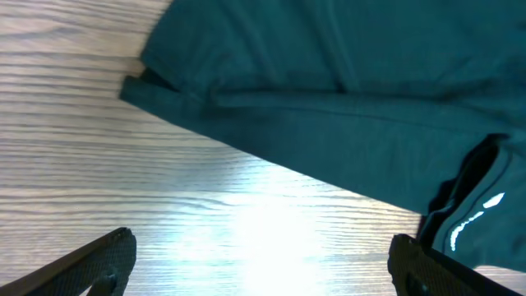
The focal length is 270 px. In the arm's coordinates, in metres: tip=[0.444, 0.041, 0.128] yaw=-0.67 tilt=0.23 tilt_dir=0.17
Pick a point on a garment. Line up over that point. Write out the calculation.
Garment: pixel (364, 90)
Spot straight below the gripper: (238, 143)
Offset right in the picture ~ 0.108 m
Offset up in the picture ~ 0.044 m
Picture right, in the arm's axes = (cos(yaw), sin(yaw)) = (cos(-0.67), sin(-0.67)) = (0.784, -0.621)
Picture up, in the arm's axes = (-sin(yaw), cos(yaw)) = (0.621, 0.784)
Move = offset right * picture right + offset up * picture up = 0.108 * (0.784, -0.621) + 0.044 * (0.621, 0.784) = (0.112, -0.033) m
Target = tip + move = (0.444, 0.041) + (0.112, -0.033) = (0.556, 0.008) m
Length of the move = sqrt(0.112**2 + (-0.033)**2) = 0.117 m
Lined up before moving (within 0.02 m)? 0.117 >= 0.02, so no
